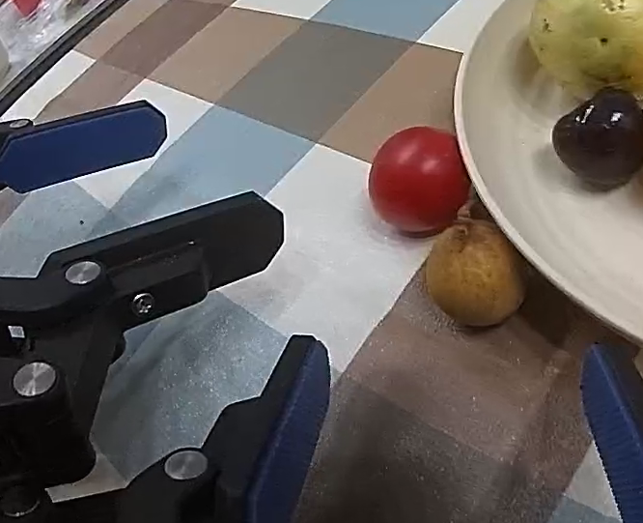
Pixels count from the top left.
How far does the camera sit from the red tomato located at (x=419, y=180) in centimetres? The red tomato located at (x=419, y=180) sits 17.4 centimeters from the camera.
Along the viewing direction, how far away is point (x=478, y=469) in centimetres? The range from the camera to point (x=478, y=469) is 14.8 centimeters.
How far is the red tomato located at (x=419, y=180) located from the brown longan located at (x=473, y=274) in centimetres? Measured in 3D, the distance from the red tomato located at (x=419, y=180) to the brown longan located at (x=473, y=274) is 3.7 centimeters.
